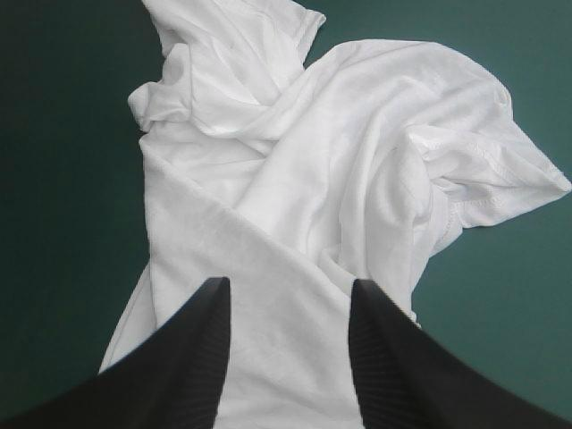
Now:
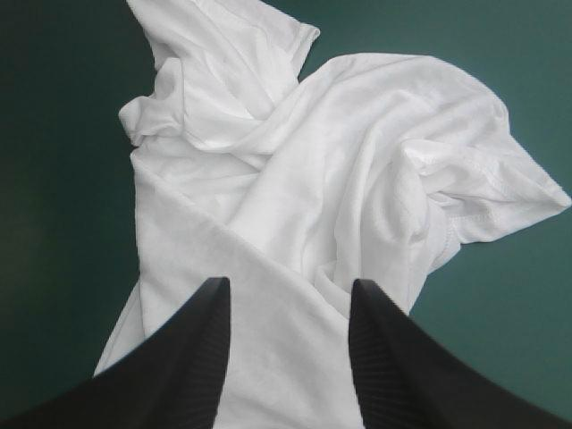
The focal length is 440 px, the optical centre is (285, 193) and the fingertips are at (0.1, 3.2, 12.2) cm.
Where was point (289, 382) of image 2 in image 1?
[295, 359]
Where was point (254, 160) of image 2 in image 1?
[260, 145]
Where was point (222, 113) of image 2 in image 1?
[229, 98]
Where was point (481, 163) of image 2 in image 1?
[483, 148]
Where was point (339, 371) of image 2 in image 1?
[343, 349]
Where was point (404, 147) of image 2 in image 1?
[408, 133]
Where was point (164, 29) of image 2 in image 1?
[171, 14]
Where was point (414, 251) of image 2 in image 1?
[417, 234]
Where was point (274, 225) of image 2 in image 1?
[281, 209]
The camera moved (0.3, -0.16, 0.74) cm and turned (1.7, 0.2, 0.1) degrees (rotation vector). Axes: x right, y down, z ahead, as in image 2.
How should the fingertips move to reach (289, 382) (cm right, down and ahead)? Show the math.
In image 1: (295, 359)
Lens distortion: small
Corrected for the turn = (295, 359) rotated by (-1.7, -0.2, -0.1) degrees = (294, 374)
Parallax in y = 374 - 382 = -8 px, too small to triangulate
Depth ≈ 29.3 cm
Right of the camera = (x - centre x) * depth / focal length = (289 - 285) * 29.3 / 440 = 0.3 cm
Down from the camera = (y - centre y) * depth / focal length = (382 - 193) * 29.3 / 440 = 12.6 cm
Offset = (right, down, depth) - fingertips = (0.3, 12.6, 29.3) - (0.1, 3.2, 12.2) = (0.2, 9.4, 17.1) cm
Would closing now pinch that exact spot? no
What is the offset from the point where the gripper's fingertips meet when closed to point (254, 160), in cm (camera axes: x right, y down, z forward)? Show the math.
In image 1: (260, 145)
Lens distortion: small
Corrected for the turn = (260, 145) rotated by (-1.7, -0.2, -0.1) degrees = (258, 158)
Parallax in x = 258 - 254 = 4 px, too small to triangulate
Depth ≈ 31.7 cm
Right of the camera = (x - centre x) * depth / focal length = (254 - 285) * 31.7 / 440 = -2.2 cm
Down from the camera = (y - centre y) * depth / focal length = (160 - 193) * 31.7 / 440 = -2.4 cm
Offset = (right, down, depth) - fingertips = (-2.2, -2.4, 31.7) - (0.1, 3.2, 12.2) = (-2.3, -5.6, 19.5) cm
Would closing now pinch that exact spot? no
